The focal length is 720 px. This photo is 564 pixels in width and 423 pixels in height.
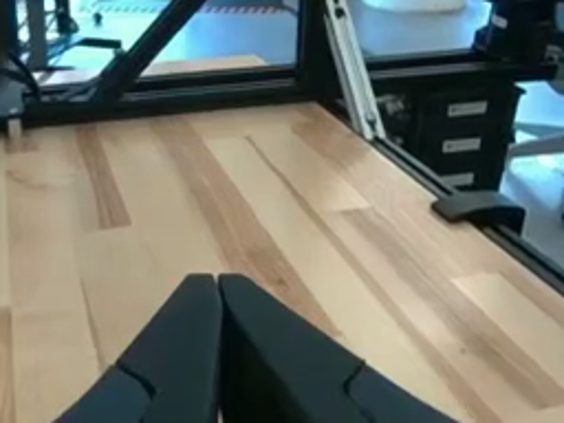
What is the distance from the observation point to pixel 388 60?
822mm

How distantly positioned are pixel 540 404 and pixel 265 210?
0.236 m

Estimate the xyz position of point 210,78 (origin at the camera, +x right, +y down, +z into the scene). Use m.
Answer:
(-0.079, -0.144, 0.767)

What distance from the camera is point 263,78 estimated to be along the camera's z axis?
785mm

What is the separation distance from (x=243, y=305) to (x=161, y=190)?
48.2cm

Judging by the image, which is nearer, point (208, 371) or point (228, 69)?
point (208, 371)

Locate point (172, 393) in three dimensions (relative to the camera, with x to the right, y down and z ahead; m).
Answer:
(-0.011, 0.017, 0.068)

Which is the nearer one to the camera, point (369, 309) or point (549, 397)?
point (549, 397)

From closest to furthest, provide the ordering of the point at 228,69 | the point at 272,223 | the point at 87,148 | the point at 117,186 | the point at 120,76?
the point at 272,223, the point at 117,186, the point at 87,148, the point at 120,76, the point at 228,69

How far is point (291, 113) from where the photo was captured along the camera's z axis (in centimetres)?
73.8

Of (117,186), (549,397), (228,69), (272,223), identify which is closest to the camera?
(549,397)

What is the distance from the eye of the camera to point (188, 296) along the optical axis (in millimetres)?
97

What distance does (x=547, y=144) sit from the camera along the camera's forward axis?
8.837 feet

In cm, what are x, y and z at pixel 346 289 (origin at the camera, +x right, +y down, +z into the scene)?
(3.7, 4.8, 45.4)

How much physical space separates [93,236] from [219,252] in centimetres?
9.1

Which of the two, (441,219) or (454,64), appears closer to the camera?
(441,219)

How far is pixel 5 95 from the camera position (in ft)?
2.194

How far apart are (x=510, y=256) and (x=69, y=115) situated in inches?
16.60

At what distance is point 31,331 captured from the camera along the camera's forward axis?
394 mm

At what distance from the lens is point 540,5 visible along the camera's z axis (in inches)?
32.02

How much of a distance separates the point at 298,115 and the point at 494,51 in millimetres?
261

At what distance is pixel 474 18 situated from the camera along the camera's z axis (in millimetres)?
4339

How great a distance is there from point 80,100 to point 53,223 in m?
0.217
